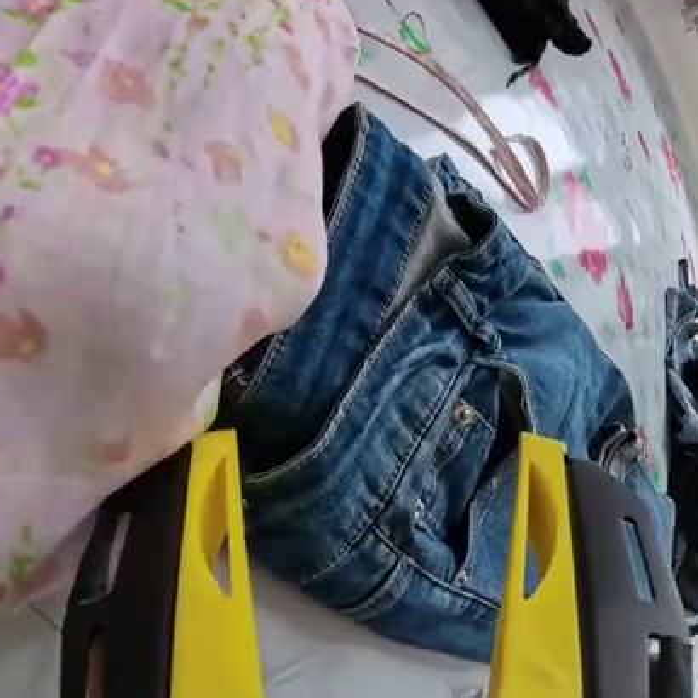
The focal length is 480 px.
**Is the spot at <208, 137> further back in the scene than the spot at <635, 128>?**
no

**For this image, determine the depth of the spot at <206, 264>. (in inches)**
About 5.1 inches from the camera.

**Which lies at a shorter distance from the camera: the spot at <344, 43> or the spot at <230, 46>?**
The spot at <230, 46> is nearer.

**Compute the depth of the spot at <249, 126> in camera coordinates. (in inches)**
About 6.0 inches.

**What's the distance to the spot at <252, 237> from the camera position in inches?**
Around 5.5 inches.

